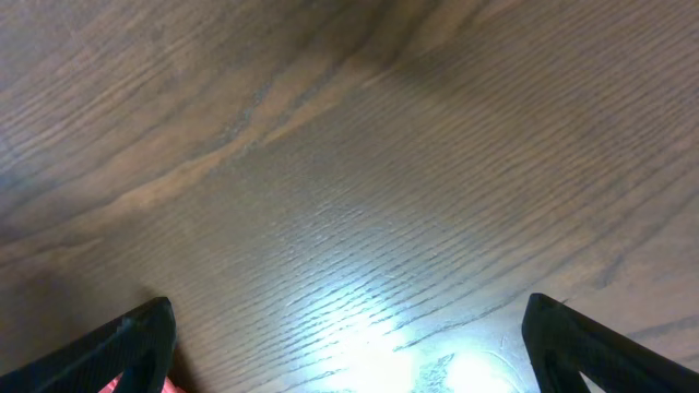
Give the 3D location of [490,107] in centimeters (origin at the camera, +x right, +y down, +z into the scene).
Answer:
(8.8, -5.3, 21.4)

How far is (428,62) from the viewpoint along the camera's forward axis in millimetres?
216

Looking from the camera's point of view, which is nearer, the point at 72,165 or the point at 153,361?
the point at 153,361

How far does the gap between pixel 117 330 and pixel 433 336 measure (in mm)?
201

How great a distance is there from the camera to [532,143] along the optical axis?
0.213m

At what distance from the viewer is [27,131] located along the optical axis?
0.834ft

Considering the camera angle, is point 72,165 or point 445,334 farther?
point 72,165

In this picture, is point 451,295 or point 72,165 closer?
point 451,295

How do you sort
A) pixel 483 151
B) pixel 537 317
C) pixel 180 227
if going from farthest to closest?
pixel 180 227 → pixel 483 151 → pixel 537 317

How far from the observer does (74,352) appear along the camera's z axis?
2.65 inches

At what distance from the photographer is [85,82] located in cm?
24.5

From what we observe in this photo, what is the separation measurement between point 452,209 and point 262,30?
0.166 metres

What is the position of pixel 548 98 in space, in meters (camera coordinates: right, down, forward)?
(0.121, -0.057, 0.209)

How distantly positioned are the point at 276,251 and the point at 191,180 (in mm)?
76

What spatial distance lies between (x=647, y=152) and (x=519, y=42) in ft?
0.325

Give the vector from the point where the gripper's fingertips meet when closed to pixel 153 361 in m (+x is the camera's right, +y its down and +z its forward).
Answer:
(-0.048, 0.007, -0.007)

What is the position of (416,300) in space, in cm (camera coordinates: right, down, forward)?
(4.6, 6.9, 23.3)

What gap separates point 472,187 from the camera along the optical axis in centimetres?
22.0

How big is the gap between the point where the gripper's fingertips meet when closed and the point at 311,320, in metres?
0.158

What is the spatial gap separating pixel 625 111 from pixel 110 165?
0.334 meters

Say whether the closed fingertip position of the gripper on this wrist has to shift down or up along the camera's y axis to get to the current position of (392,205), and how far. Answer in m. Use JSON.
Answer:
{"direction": "up", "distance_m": 0.028}

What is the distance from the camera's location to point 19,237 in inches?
10.42

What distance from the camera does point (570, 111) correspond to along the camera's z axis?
0.209m

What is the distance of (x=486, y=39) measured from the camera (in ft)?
0.689

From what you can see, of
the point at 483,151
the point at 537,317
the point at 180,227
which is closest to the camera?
the point at 537,317

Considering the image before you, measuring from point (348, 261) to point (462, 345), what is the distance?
0.093 metres

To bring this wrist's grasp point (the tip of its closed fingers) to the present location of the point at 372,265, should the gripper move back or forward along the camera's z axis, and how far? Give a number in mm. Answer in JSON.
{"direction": "forward", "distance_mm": 139}
